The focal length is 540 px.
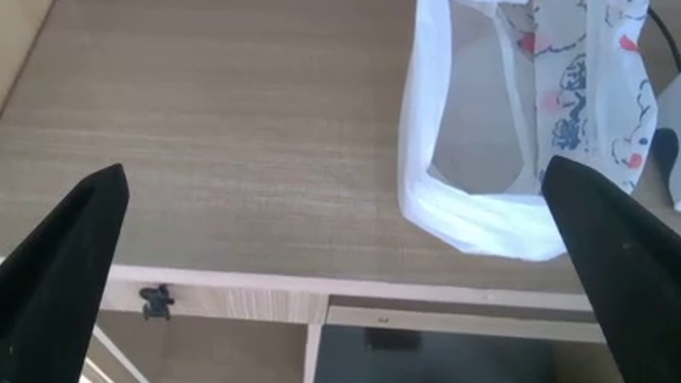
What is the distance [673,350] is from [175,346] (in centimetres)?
93.4

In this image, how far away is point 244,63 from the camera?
1.734 feet

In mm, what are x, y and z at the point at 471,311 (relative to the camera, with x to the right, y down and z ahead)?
(114, 108, 503)

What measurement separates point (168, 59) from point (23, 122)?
5.72 inches

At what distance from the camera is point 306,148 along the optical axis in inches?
18.80

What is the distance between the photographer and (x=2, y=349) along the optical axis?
73mm

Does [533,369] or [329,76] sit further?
[533,369]

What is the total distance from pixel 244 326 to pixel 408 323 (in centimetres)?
51.3

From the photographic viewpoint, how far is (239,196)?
443 mm

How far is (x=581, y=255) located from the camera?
118 millimetres

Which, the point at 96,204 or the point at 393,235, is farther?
the point at 393,235

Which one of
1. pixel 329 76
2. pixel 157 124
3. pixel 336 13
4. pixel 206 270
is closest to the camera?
pixel 206 270

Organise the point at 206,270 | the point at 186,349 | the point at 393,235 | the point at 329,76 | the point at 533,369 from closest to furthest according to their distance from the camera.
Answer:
the point at 206,270
the point at 393,235
the point at 329,76
the point at 186,349
the point at 533,369

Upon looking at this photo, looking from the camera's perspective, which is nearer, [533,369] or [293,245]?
[293,245]

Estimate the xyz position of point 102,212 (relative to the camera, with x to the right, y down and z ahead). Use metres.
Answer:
(-0.049, 0.004, 0.107)

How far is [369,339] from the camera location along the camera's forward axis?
1.097 meters

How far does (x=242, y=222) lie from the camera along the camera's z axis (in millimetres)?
429

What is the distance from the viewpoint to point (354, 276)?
0.413m

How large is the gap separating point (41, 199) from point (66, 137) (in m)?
0.065

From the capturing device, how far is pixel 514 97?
1.717ft

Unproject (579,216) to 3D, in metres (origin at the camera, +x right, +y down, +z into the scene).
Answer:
(0.049, 0.005, 0.119)

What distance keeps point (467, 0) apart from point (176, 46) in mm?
293

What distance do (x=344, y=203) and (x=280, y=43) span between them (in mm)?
197
